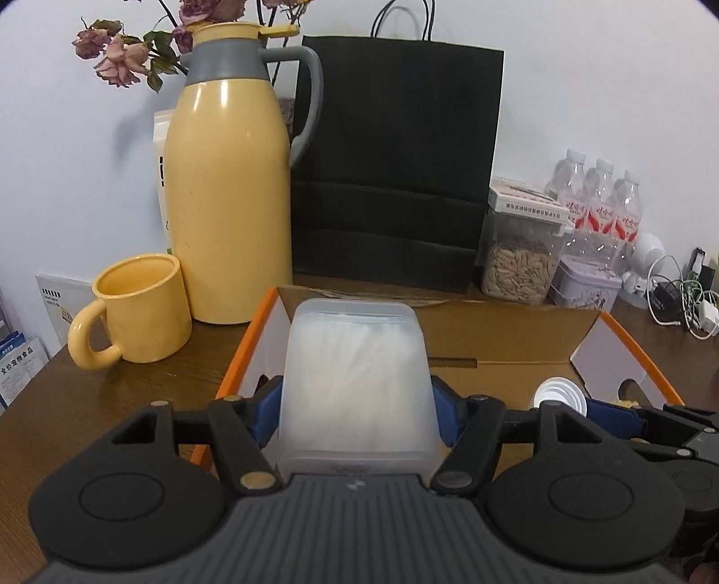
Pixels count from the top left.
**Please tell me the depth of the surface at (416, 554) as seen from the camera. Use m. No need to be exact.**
About 0.04 meters.

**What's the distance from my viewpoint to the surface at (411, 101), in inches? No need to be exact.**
About 14 inches.

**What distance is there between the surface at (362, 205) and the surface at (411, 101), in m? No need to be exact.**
About 0.15 meters.

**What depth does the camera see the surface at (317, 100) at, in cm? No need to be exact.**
About 27 centimeters.

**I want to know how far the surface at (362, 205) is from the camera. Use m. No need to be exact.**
About 0.42 meters.

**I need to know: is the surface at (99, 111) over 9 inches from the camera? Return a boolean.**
True

